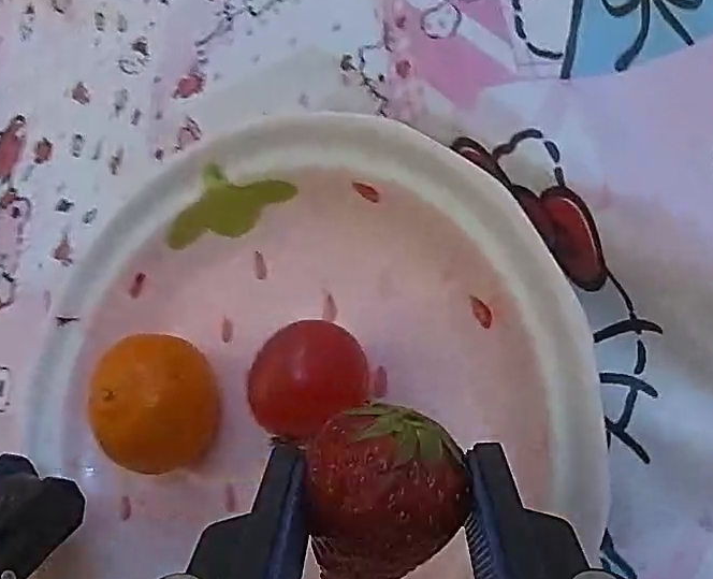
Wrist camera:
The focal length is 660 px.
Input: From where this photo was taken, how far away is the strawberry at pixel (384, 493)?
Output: It's roughly 103 millimetres from the lens.
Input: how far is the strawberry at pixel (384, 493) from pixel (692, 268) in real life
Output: Estimated: 80 millimetres.
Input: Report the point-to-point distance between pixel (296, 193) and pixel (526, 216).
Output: Straight line: 78 millimetres.
